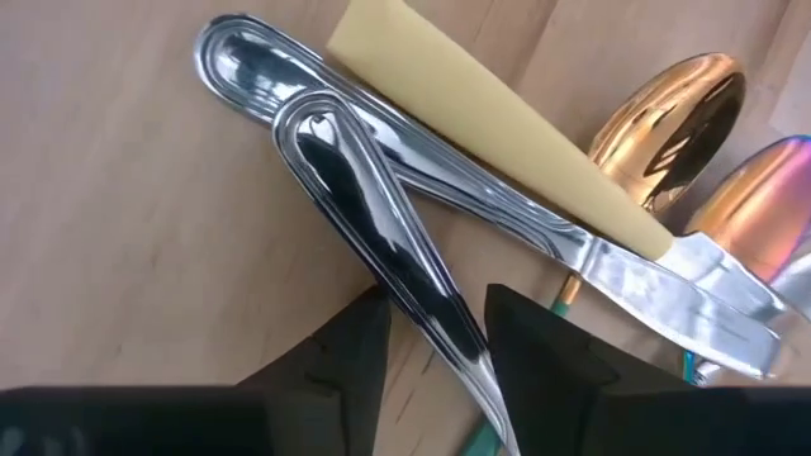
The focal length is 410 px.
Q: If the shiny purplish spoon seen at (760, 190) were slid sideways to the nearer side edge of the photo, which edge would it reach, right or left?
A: right
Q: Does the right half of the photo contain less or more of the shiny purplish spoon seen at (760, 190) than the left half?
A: more
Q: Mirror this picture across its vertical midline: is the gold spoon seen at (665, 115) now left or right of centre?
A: left
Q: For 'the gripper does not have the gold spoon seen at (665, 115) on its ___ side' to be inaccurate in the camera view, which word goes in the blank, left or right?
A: right
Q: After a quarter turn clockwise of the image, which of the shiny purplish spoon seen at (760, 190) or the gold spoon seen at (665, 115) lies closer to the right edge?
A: the gold spoon
